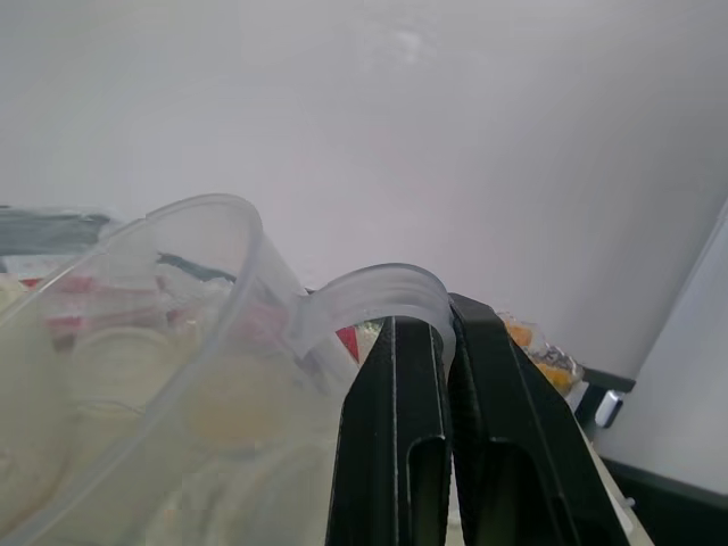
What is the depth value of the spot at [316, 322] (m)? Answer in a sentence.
The spot at [316, 322] sits 0.086 m from the camera.

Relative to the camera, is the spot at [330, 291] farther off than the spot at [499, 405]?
yes

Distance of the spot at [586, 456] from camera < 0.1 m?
yes

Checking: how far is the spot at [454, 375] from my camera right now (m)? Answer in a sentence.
The range from the camera to the spot at [454, 375] is 0.076 m.

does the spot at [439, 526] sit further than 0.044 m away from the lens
yes

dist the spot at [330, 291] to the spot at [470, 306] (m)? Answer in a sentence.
From the spot at [330, 291] to the spot at [470, 306] it is 0.027 m.

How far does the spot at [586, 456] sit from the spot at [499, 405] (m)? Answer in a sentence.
distance from the spot at [499, 405] to the spot at [586, 456] is roughly 0.013 m

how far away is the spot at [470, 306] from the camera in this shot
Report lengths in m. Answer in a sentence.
The scene depth at the spot at [470, 306] is 0.083 m.

